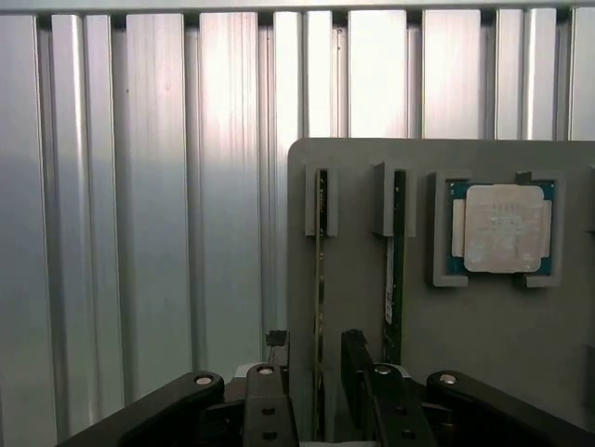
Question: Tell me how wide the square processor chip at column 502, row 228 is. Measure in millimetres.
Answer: About 43mm

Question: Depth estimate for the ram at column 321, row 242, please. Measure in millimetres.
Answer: About 176mm

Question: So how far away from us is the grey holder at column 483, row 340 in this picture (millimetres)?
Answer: About 194mm

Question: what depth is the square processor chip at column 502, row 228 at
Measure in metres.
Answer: About 0.178m

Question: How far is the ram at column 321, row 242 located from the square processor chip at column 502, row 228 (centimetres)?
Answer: About 8.9cm

